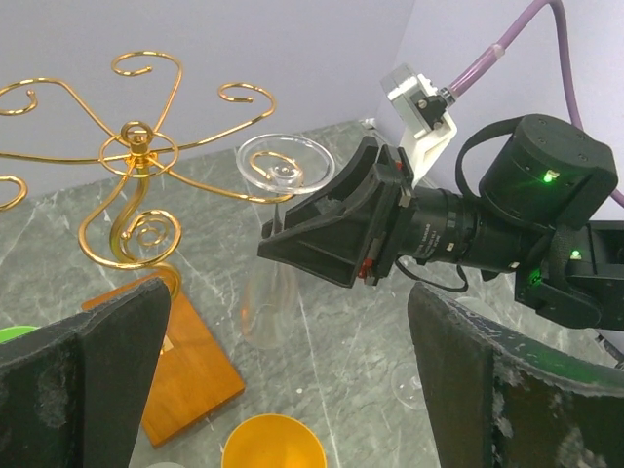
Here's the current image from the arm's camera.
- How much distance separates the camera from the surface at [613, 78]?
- Roughly 24.1 inches
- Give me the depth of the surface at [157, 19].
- Roughly 23.3 inches
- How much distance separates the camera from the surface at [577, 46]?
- Roughly 25.2 inches
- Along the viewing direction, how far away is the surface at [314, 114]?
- Roughly 36.1 inches
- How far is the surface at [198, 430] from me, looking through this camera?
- Roughly 19.2 inches
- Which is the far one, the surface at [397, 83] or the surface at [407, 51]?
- The surface at [407, 51]
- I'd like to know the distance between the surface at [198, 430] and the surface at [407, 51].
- Roughly 32.2 inches
